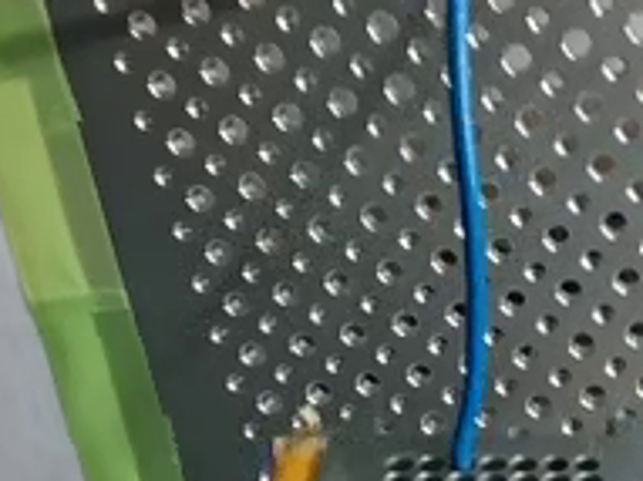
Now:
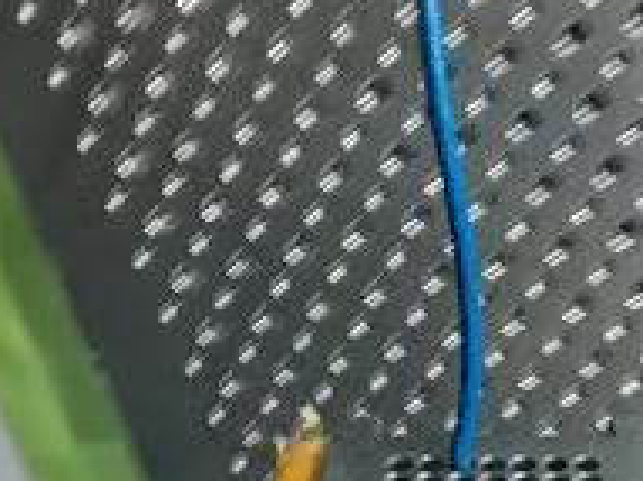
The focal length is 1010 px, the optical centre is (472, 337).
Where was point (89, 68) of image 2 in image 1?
[221, 278]
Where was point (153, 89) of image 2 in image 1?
[271, 296]
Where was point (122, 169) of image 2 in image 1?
[239, 357]
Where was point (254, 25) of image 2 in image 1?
[360, 254]
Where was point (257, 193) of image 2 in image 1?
[350, 383]
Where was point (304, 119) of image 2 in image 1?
[394, 327]
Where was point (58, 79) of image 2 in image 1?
[194, 284]
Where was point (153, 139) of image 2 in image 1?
[267, 336]
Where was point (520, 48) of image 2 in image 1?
[577, 286]
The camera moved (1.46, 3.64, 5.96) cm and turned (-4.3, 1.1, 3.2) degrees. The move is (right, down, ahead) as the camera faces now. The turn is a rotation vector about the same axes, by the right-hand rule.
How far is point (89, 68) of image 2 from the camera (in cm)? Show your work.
In image 1: (221, 278)
Lens distortion: small
With the camera's turn undone = (221, 278) rotated by (4.3, -1.1, -3.2) degrees = (193, 216)
Disparity in y = 216 − 68 = 148 px
Pixels from centre = 216 − 337 = -121 px
Depth = (focal length × move down − pixels from centre × move ahead) ÷ disparity = (1010 × 3.64 − (-121) × 5.96) ÷ 148 = (3676.4 − (-721.16)) ÷ 148 = 4397.56 ÷ 148 = 29.7 cm
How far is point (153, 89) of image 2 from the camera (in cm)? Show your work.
In image 1: (271, 296)
Lens distortion: small
With the camera's turn undone = (271, 296) rotated by (4.3, -1.1, -3.2) degrees = (245, 231)
Disparity in y = 231 − 89 = 142 px
Pixels from centre = 231 − 337 = -106 px
Depth = (focal length × move down − pixels from centre × move ahead) ÷ disparity = (1010 × 3.64 − (-106) × 5.96) ÷ 142 = (3676.4 − (-631.76)) ÷ 142 = 4308.16 ÷ 142 = 30.3 cm
